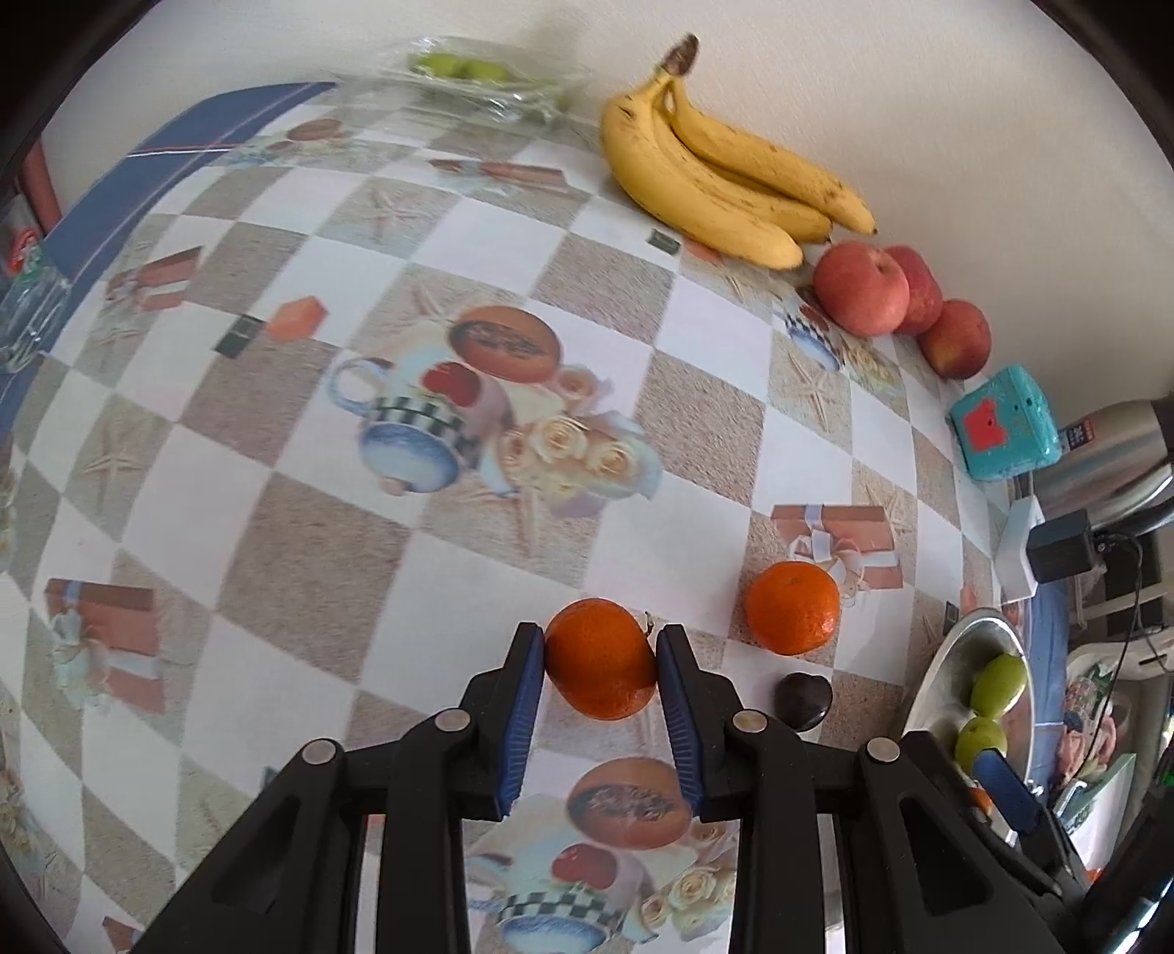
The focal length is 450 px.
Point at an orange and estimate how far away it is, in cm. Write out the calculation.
Location: (601, 664)
Opposite edges: (559, 689), (643, 630)
Size in the image = sqrt((643 - 559)**2 + (689 - 630)**2) = 103 px
Actual size ~ 2.8 cm
Depth = focal length * actual size / size in the image = 450 * 2.8 / 103 = 12.2 cm
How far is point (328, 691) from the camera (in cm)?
12.9
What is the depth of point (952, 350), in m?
0.282
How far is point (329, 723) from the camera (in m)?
0.125
